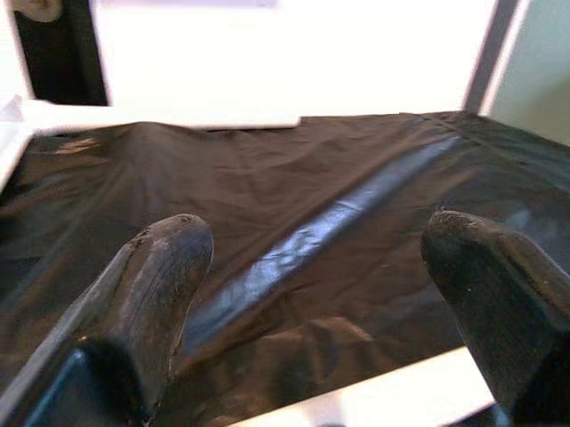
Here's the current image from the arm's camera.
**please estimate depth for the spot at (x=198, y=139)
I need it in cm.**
51.3 cm.

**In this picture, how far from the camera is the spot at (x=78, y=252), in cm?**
26.0 cm.

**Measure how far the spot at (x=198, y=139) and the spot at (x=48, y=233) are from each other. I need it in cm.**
26.5 cm.

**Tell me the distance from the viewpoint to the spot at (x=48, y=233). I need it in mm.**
286 mm.

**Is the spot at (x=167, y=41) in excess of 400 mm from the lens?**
Yep.

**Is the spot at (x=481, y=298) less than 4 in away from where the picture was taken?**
Yep.

